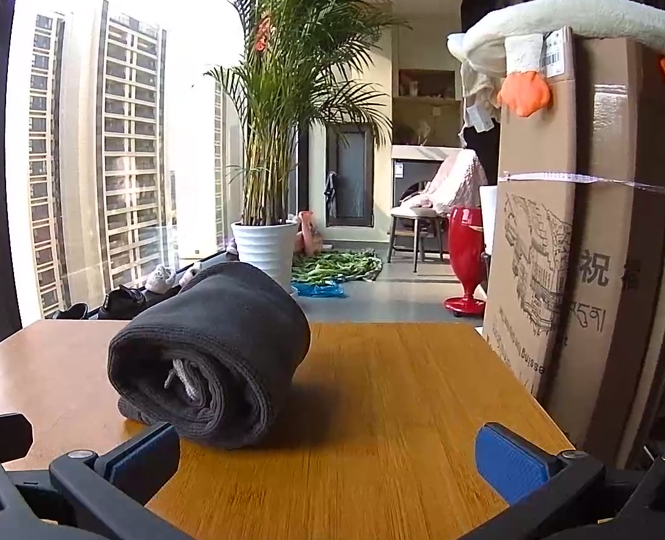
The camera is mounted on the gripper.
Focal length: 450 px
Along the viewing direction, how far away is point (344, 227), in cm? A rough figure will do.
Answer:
It's roughly 396 cm from the lens.
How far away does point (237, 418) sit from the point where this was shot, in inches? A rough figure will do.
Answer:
That's 9 in.
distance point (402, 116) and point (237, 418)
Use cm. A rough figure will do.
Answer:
Around 411 cm, point to point.
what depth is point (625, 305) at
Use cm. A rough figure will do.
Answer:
I'd say 50 cm.
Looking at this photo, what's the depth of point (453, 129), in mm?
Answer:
The depth is 3972 mm.
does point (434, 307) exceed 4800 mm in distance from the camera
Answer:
No.
